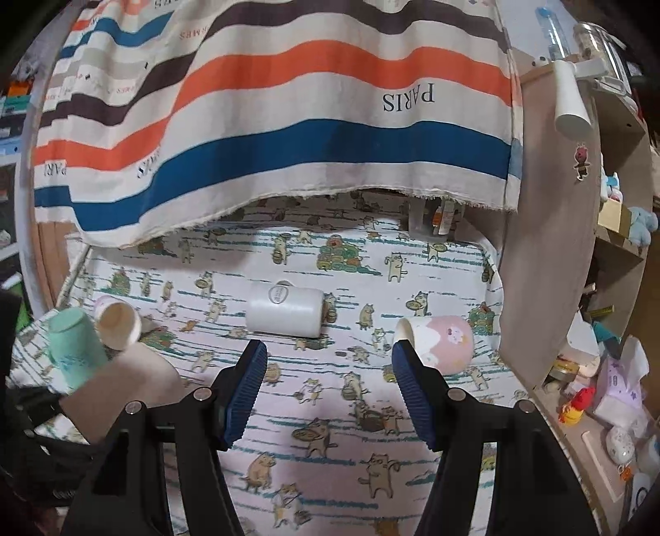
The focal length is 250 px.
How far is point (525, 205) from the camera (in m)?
0.312
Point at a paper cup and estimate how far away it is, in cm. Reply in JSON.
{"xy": [443, 341], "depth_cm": 27.5}
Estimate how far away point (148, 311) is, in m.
0.406
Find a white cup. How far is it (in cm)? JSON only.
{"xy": [280, 308], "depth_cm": 35.6}
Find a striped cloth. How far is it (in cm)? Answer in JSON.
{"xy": [182, 112], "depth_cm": 26.7}
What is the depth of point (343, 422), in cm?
23.7
